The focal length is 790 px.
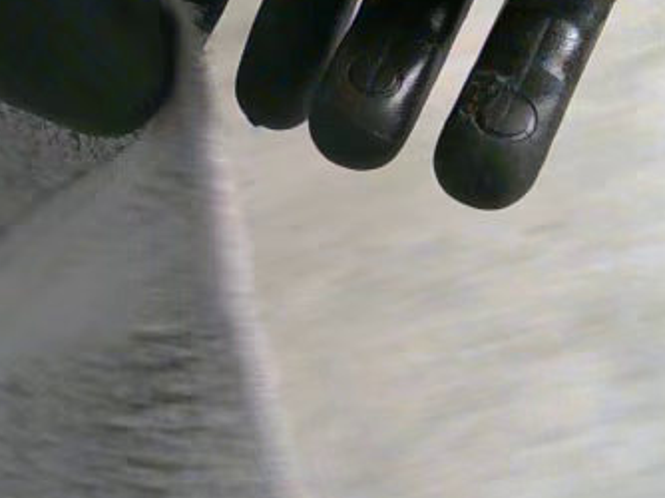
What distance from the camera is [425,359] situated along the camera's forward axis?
58.8 cm

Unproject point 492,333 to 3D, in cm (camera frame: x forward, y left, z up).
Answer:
(59.8, -11.6, -6.1)

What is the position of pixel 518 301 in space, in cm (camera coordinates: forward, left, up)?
(60.2, -13.6, -3.8)

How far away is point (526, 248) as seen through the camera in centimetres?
60.4

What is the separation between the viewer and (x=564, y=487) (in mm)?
610

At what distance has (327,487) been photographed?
22.65 inches

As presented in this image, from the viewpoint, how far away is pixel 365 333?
0.58 metres

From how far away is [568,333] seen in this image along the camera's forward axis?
611 mm

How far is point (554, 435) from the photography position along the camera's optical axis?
0.61 m

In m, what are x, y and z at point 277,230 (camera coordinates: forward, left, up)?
(0.567, 0.040, 0.014)

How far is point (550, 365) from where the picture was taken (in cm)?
60.8

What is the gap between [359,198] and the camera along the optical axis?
578 mm
